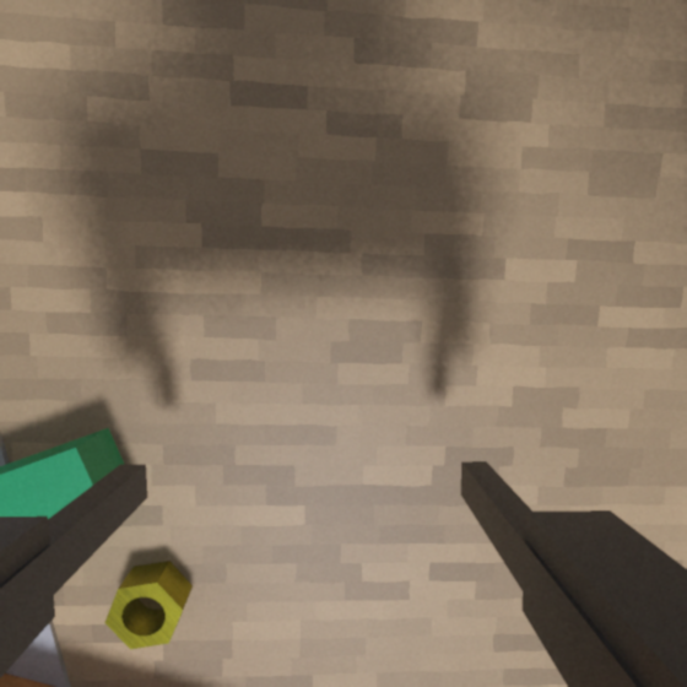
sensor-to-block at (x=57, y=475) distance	138 millimetres
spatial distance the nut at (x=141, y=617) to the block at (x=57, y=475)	73 millimetres
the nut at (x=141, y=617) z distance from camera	164 millimetres
